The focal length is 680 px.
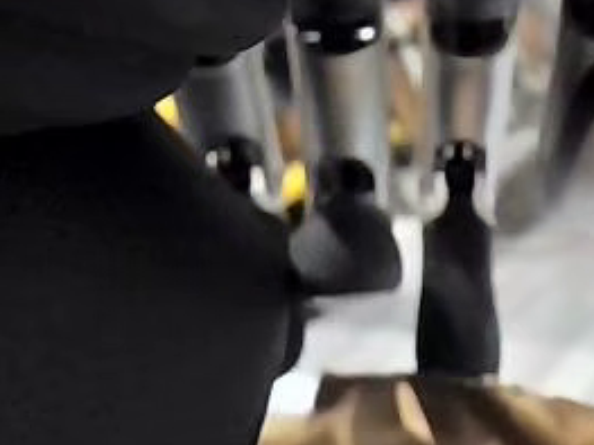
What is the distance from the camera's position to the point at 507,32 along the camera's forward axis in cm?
11.2

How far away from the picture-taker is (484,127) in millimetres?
126

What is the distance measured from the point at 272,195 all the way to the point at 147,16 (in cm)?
6.4

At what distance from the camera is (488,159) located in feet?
0.43

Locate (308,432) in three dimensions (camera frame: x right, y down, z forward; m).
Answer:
(0.002, 0.032, 0.104)

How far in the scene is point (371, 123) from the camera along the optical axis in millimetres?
122

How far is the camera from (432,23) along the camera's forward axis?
11.4 centimetres

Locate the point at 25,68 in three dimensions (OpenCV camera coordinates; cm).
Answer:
(-2.4, -1.4, 6.5)

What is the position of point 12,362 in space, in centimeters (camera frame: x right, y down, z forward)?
(-2.7, 1.4, 6.8)

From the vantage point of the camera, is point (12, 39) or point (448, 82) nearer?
point (12, 39)

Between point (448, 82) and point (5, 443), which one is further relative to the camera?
point (448, 82)

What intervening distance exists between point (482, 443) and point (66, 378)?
65 millimetres

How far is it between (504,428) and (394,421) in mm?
18

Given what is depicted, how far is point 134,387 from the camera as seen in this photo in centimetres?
7.6

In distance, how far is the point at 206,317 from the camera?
0.286 ft

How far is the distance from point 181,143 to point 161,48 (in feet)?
0.09

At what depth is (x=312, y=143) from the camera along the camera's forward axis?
0.12 m

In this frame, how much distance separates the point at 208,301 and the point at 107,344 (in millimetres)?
17

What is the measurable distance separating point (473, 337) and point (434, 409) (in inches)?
0.87

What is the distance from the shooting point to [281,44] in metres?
0.12
